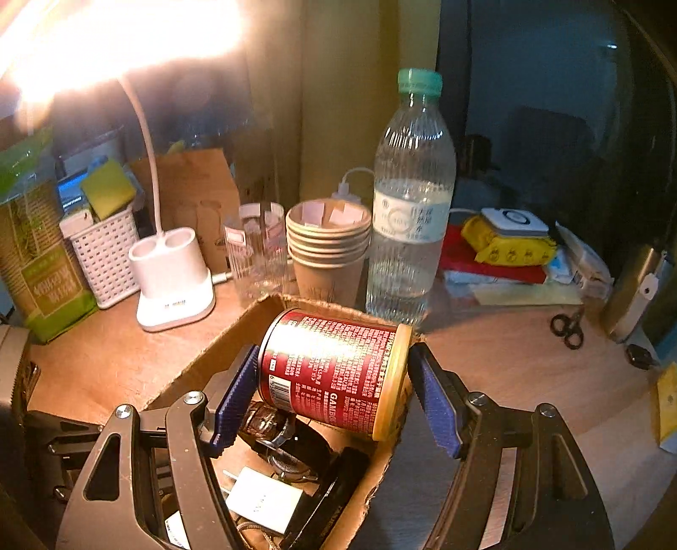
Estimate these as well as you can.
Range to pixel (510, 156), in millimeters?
Around 379mm.
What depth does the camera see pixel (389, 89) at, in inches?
Around 10.4in.
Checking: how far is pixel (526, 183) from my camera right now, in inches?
Around 16.0in.
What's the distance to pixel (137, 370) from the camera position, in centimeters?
Around 19.7cm.
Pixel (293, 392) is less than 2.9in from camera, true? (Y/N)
N.
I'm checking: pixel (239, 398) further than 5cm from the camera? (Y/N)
Y.
